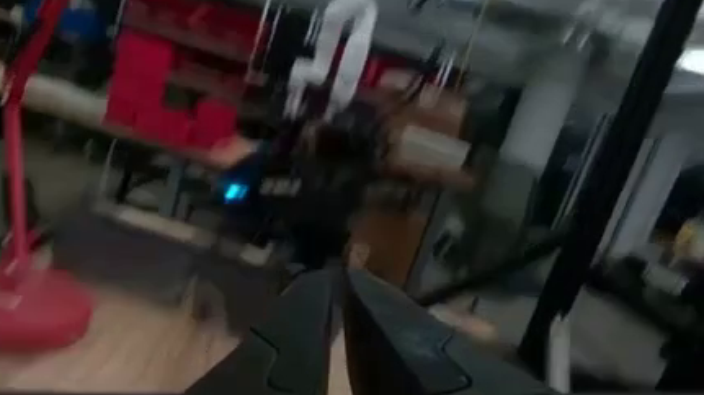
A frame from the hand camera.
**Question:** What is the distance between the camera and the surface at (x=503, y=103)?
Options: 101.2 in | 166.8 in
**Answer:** 166.8 in

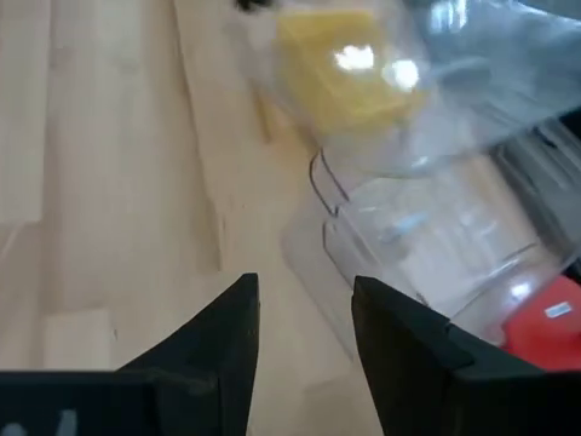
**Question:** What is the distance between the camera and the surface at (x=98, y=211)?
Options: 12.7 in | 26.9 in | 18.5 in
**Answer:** 12.7 in

